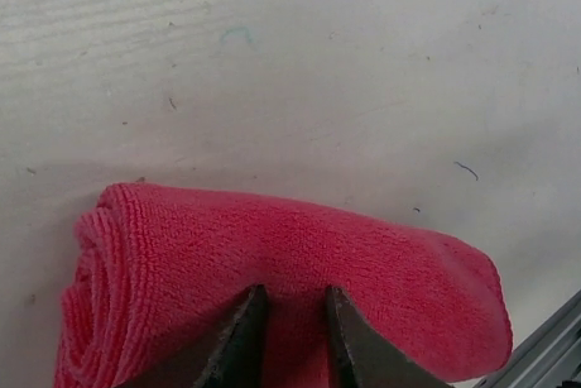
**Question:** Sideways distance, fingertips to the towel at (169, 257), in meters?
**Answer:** Left 0.032 metres

